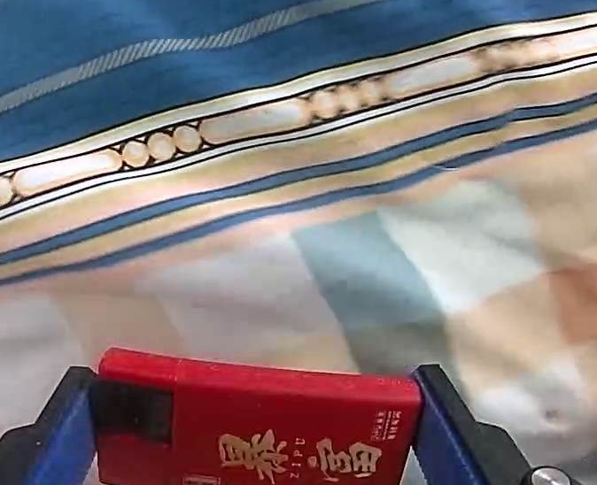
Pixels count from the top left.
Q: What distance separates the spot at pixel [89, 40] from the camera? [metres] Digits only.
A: 0.135
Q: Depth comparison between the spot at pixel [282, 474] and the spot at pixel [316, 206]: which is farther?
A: spot at pixel [316, 206]
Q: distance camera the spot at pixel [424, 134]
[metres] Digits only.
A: 0.148
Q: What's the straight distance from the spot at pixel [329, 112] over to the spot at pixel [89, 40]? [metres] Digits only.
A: 0.069
